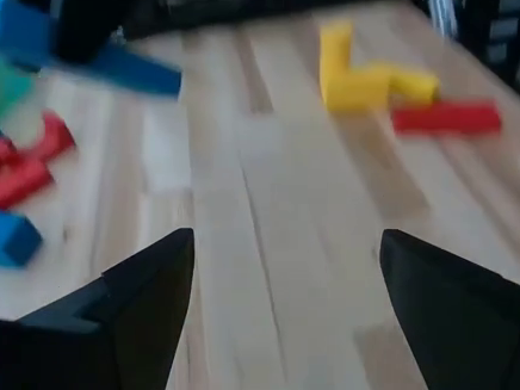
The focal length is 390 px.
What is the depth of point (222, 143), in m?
0.362
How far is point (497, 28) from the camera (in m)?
0.586
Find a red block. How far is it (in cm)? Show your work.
Pixel: (450, 117)
Edge pixels: (391, 117), (500, 117)
Apparent size = 500 − 391 = 109 px
Real size ≈ 9.1 cm
Distance = focal length × real size / apparent size = 390 × 9.1 / 109 = 32.6 cm
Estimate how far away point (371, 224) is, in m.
0.283
